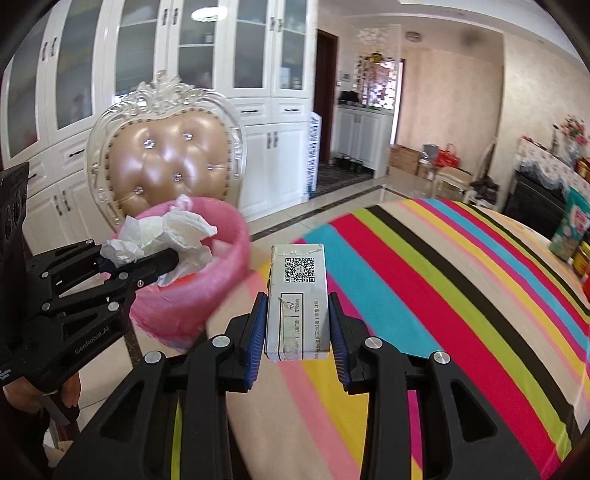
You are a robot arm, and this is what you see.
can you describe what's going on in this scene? a black gripper is holding a small white box up over a table with a colourful striped covering. a second gripper on the left is near a pink bin with crumpled white material at the top. behind them are a fancy tufted chair, white cabinets and another part of the home.
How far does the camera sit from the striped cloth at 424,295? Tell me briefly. It's about 10.9 inches away.
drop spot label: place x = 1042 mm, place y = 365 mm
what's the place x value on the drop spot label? the place x value is 1042 mm.
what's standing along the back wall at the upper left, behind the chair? white cabinets with glass doors
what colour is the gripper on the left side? black
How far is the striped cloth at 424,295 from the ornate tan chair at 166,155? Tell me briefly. Straight line: 27.3 inches.
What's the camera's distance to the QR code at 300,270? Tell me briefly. It's roughly 5.0 inches from the lens.
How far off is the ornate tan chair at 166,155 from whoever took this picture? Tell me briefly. 21.2 inches or so.
